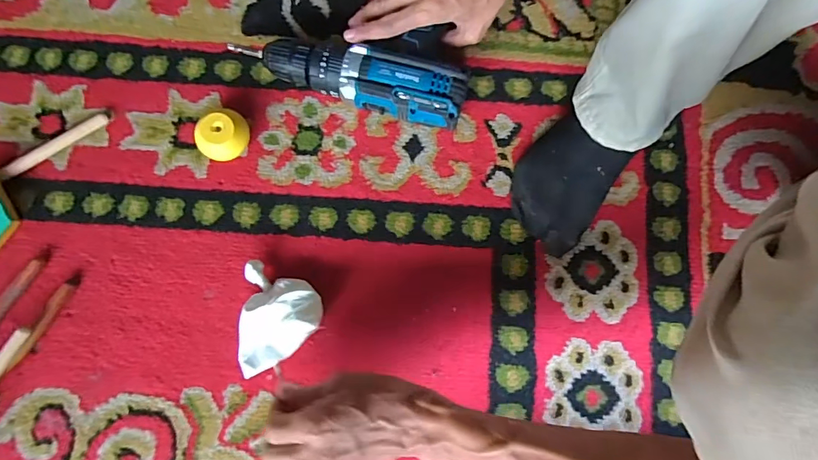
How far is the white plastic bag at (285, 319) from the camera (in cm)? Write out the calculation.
Opposite edges: (250, 259), (250, 378)
Actual span ≈ 10.6 cm
Apparent span = 378 - 259 = 119 px
Focal length ≈ 440 px
Depth = focal length × actual span / apparent span = 440 × 10.6 / 119 = 39.2 cm
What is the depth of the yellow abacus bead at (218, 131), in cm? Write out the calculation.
Opposite edges: (193, 135), (250, 135)
Actual span ≈ 5.5 cm
Apparent span = 250 - 193 = 57 px
Depth = focal length × actual span / apparent span = 440 × 5.5 / 57 = 42.5 cm
